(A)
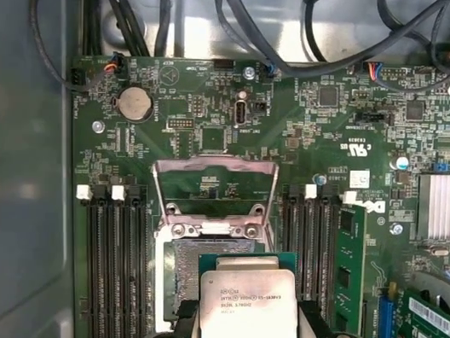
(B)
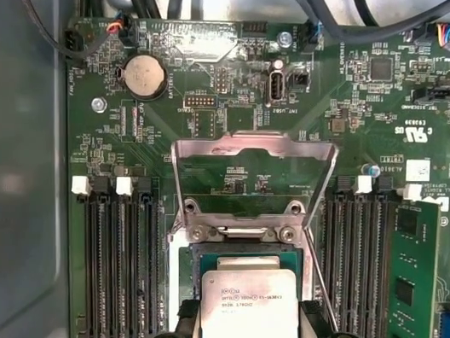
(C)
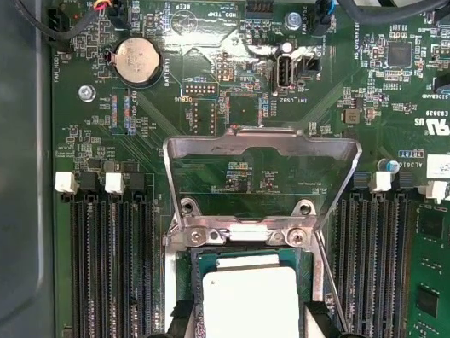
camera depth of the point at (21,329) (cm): 13.6
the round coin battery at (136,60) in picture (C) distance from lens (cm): 15.2
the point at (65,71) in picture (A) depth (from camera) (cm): 20.6
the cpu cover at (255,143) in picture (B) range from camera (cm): 17.5
